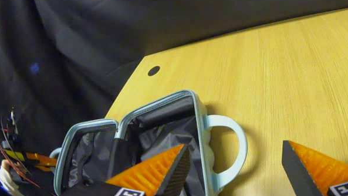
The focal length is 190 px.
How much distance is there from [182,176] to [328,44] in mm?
495

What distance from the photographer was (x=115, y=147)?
0.407 meters

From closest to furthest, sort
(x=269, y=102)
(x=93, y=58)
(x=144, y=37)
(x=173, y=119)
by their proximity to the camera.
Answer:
(x=269, y=102)
(x=173, y=119)
(x=144, y=37)
(x=93, y=58)

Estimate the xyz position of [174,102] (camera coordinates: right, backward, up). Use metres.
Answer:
(0.001, -0.420, -0.013)

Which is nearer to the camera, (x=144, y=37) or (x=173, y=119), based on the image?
(x=173, y=119)

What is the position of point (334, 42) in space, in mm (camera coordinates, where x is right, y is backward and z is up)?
(415, -337, 157)

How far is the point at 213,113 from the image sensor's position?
0.433 m

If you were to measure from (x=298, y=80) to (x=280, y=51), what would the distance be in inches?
5.31

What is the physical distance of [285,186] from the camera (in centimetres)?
24.0

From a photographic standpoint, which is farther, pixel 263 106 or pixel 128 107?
pixel 128 107

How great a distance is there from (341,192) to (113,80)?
3.429 feet

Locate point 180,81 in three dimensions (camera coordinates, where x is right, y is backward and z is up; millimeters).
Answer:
(18, -582, 58)

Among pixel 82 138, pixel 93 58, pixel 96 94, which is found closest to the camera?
pixel 82 138

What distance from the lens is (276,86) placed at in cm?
37.5

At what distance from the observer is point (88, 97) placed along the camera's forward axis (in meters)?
1.078

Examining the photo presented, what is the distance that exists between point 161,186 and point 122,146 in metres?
0.342

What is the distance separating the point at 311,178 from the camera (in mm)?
80

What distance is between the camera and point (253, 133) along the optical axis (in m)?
0.340

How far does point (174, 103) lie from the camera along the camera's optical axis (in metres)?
0.419

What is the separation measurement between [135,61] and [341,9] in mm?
887

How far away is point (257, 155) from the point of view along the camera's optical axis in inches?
12.09

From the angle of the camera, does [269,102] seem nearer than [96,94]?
Yes

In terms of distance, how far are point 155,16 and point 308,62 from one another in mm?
539
